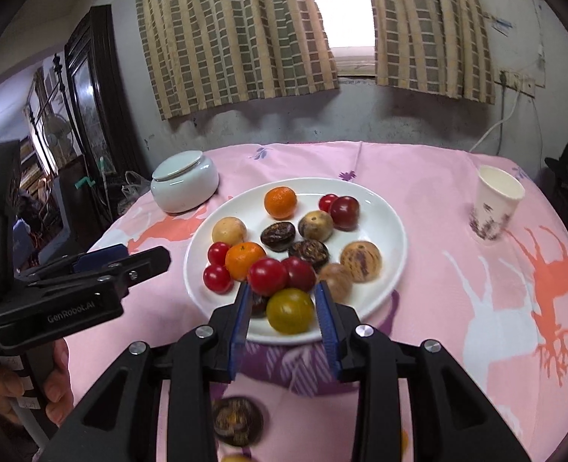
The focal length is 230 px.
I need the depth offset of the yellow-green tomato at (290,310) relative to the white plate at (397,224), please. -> -6.8 cm
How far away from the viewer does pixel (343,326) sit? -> 8.3 cm
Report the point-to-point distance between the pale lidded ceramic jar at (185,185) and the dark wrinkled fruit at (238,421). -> 35.7 cm
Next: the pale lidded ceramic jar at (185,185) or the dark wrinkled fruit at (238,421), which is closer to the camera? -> the dark wrinkled fruit
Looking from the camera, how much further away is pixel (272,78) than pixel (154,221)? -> 28.1 cm
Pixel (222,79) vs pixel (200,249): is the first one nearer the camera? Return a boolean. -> false
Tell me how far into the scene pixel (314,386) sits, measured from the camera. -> 15.7 cm
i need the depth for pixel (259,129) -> 101.0 cm
